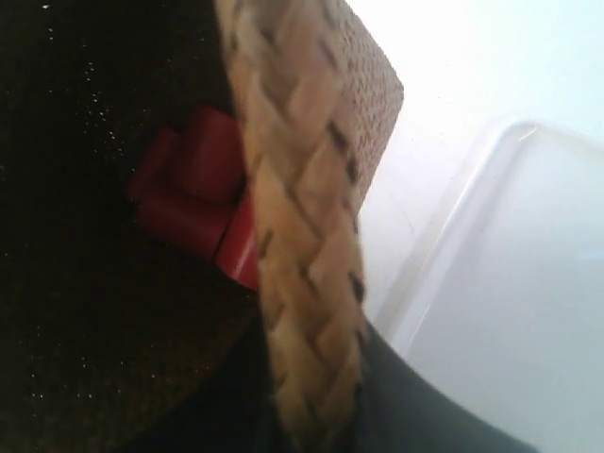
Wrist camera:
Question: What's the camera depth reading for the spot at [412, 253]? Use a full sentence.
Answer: The camera sees the spot at [412, 253] at a depth of 35.8 cm.

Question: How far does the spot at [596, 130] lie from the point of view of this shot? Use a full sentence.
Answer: The spot at [596, 130] lies at roughly 38.0 cm from the camera.

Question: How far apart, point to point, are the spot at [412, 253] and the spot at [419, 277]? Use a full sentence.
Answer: The spot at [412, 253] and the spot at [419, 277] sit about 1.9 cm from each other.

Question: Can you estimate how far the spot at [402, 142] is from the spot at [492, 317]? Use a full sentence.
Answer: In the real scene, the spot at [492, 317] and the spot at [402, 142] are separated by 15.3 cm, point to point.

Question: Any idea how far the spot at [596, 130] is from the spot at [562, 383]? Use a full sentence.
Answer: In the real scene, the spot at [596, 130] and the spot at [562, 383] are separated by 20.1 cm, point to point.

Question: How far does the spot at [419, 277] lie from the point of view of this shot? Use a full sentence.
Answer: The spot at [419, 277] is at a depth of 35.2 cm.

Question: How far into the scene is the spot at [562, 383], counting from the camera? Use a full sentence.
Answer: The distance from the camera to the spot at [562, 383] is 31.9 cm.

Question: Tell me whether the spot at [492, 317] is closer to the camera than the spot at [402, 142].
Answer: Yep.

